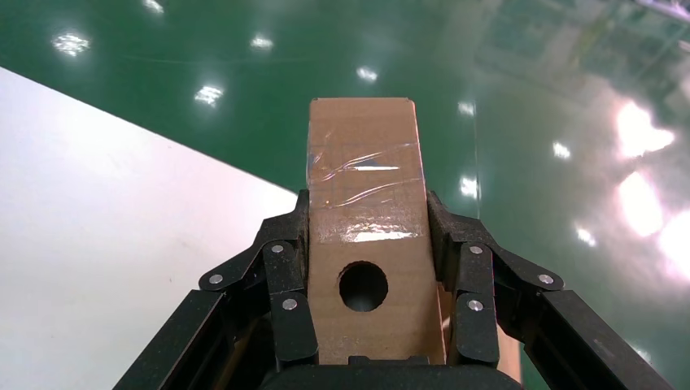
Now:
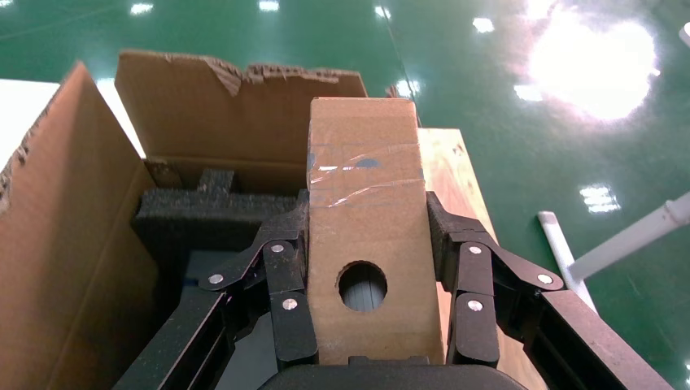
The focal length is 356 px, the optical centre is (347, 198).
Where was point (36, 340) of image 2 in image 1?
out of view
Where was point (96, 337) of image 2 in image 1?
out of view
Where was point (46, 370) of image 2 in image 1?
out of view
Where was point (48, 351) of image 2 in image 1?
out of view
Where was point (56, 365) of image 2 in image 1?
out of view
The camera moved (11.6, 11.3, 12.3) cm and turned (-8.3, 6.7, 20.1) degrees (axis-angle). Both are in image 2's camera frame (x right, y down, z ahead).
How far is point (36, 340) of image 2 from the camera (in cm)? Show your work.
In image 1: out of view, so can't triangulate
Depth ≈ 28.4 cm
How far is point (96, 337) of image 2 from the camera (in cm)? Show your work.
In image 1: out of view, so can't triangulate
Depth ≈ 36.4 cm
